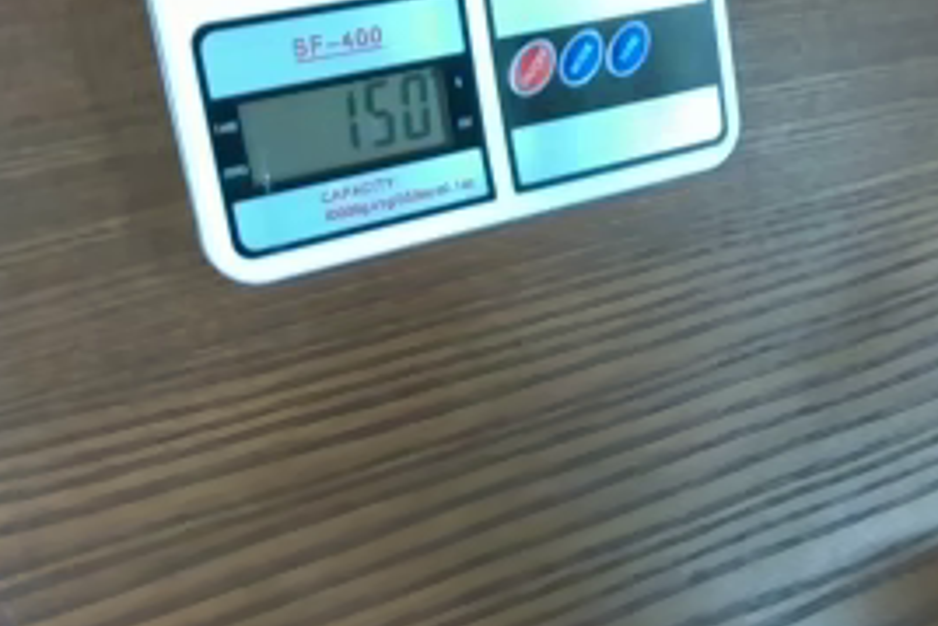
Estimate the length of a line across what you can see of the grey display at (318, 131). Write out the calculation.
Real size ~ 5.1 cm
Edge pixels: (245, 147), (447, 105)
Apparent size = sqrt((447 - 245)**2 + (147 - 105)**2) = 206 px
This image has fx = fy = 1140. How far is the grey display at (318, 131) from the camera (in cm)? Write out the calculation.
Distance from the camera = focal length * real size / apparent size = 1140 * 5.1 / 206 = 28.2 cm
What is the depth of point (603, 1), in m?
0.300
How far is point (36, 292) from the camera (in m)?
0.262
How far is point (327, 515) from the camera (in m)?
0.290
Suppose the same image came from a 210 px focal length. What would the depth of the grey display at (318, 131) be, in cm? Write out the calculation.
Distance from the camera = focal length * real size / apparent size = 210 * 5.1 / 206 = 5.2 cm
